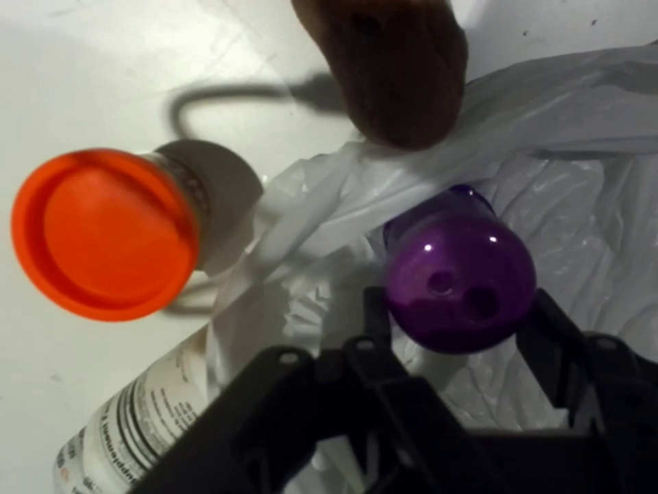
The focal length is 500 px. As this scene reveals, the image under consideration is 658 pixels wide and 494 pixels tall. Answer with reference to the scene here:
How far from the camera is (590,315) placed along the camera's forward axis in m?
0.21

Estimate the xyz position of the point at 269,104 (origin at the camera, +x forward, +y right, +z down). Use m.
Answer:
(0.190, -0.022, -0.053)

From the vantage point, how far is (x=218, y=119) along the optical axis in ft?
0.63

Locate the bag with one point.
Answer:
(561, 116)

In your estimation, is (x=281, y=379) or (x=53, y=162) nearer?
(x=281, y=379)

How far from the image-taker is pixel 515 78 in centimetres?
18.0

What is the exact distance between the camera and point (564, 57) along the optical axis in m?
0.18

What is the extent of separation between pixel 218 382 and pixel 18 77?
5.17 inches

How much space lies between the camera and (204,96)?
190mm

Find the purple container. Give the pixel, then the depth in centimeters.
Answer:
(461, 267), 14.3 centimeters

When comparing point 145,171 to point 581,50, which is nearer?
point 145,171

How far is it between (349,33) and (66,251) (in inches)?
4.04

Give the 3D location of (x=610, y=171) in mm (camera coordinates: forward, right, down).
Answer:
(191, 111, -30)

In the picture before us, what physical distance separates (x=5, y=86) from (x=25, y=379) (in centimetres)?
12.4

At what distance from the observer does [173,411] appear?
182 millimetres

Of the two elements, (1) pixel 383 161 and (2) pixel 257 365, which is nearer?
(2) pixel 257 365

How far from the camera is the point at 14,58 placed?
0.618 feet

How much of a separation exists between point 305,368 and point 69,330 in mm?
150

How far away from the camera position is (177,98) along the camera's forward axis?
0.625 ft

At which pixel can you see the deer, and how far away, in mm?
(395,76), 139 mm
